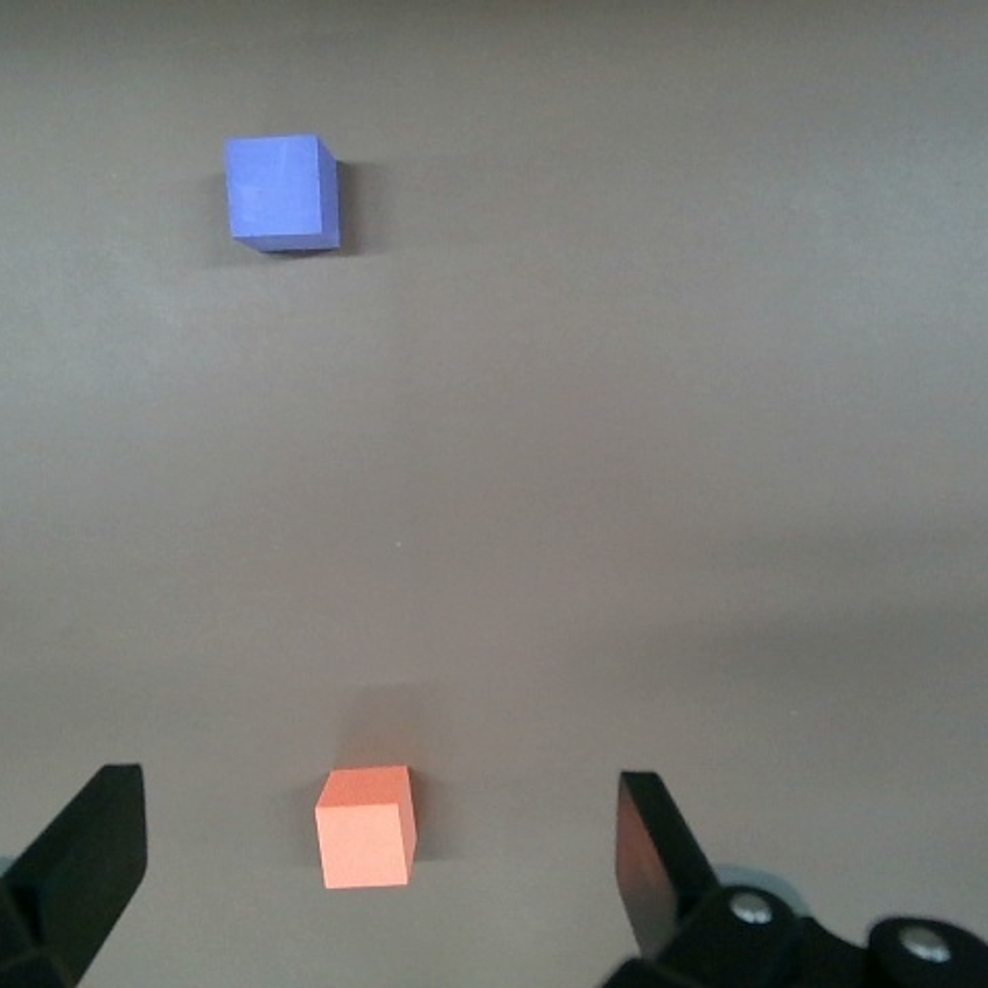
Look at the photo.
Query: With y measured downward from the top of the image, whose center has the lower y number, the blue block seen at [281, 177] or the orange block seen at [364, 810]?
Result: the blue block
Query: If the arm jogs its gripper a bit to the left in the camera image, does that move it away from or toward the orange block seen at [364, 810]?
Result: toward
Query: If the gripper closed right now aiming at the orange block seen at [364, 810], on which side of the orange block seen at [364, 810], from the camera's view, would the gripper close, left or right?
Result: right
